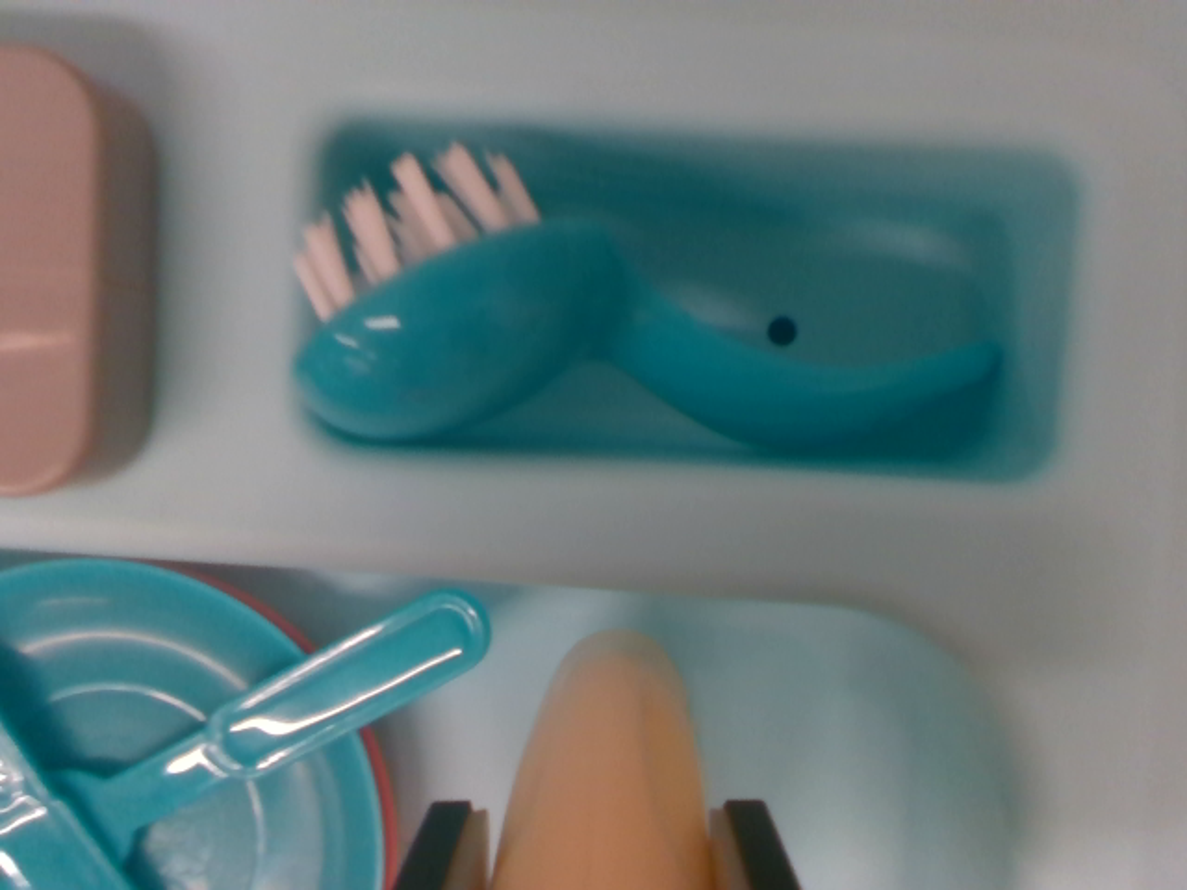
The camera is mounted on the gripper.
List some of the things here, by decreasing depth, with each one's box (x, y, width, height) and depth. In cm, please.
- teal plate: [0, 560, 386, 330], 19.8 cm
- teal plastic spatula: [54, 590, 436, 272], 18.6 cm
- teal dish brush: [295, 145, 705, 304], 12.4 cm

